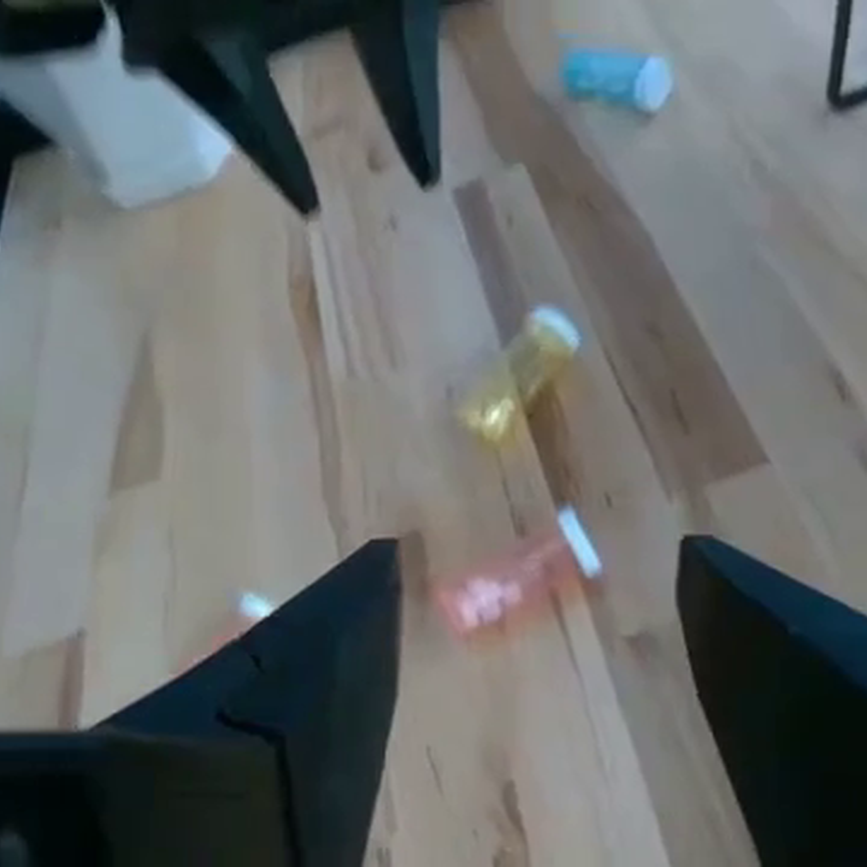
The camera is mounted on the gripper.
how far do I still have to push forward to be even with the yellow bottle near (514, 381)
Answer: 25.2 centimetres forward.
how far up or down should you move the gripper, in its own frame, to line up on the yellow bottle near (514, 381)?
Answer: 5.0 centimetres down.
